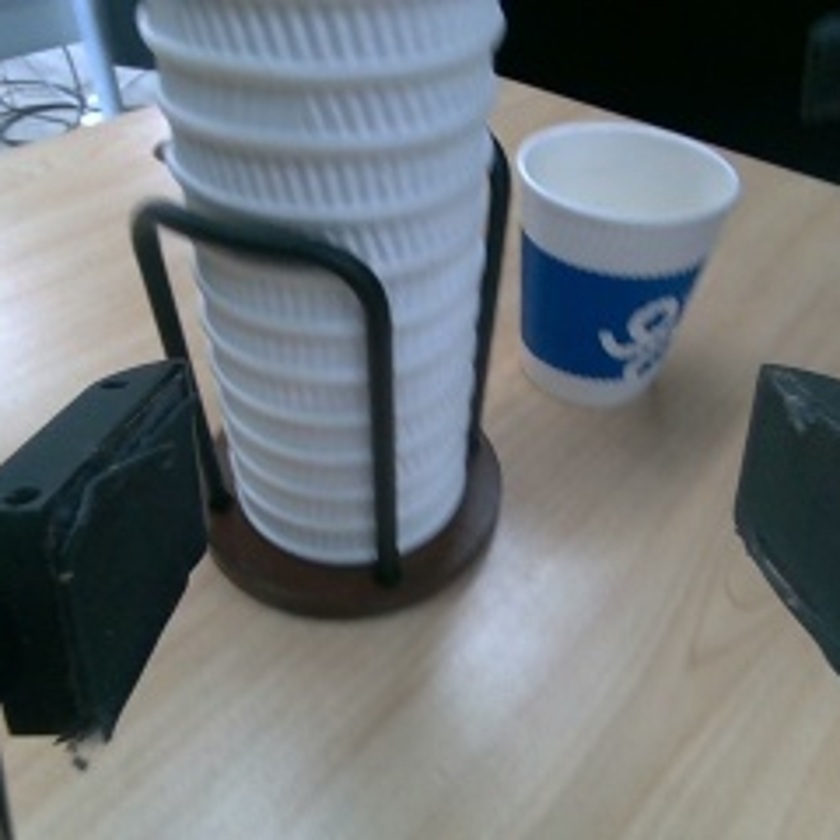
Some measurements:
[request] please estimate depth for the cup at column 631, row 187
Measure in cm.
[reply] 30.6
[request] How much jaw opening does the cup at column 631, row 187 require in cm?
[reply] 6.3
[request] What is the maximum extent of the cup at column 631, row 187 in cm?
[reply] 10.9
